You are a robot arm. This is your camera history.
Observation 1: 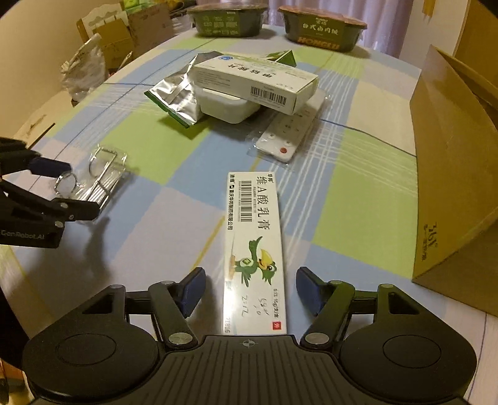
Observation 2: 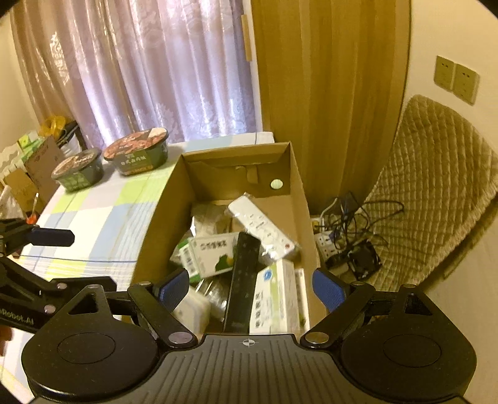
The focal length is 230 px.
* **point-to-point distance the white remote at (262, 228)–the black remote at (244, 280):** 9.8 centimetres
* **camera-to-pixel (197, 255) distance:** 30.3 centimetres
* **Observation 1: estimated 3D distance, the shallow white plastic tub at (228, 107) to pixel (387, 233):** 19.1 centimetres
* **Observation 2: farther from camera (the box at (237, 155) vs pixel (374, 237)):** pixel (374, 237)
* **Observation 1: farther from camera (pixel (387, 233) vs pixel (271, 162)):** pixel (271, 162)
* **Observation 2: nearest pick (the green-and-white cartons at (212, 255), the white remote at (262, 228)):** the green-and-white cartons
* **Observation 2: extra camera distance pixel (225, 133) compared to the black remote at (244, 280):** 127.9 centimetres
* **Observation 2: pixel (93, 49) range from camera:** 97.1 centimetres
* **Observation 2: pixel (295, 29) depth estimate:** 47.2 centimetres
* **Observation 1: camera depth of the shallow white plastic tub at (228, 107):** 21.1 centimetres
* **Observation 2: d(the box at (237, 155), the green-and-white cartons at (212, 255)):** 19.9 centimetres
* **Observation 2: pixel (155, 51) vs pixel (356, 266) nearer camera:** pixel (356, 266)
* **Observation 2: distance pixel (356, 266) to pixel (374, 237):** 14.0 centimetres
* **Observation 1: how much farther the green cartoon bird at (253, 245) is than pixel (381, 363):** 12.8 centimetres
